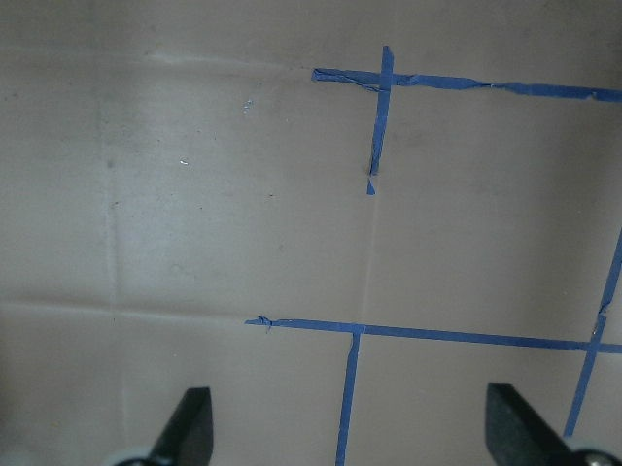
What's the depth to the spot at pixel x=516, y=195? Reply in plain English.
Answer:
Looks like 0.417 m.
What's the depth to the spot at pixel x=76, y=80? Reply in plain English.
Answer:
Looks like 0.399 m.
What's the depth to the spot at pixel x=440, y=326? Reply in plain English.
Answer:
Looks like 0.457 m.
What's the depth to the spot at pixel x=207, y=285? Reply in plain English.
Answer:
Looks like 0.452 m.
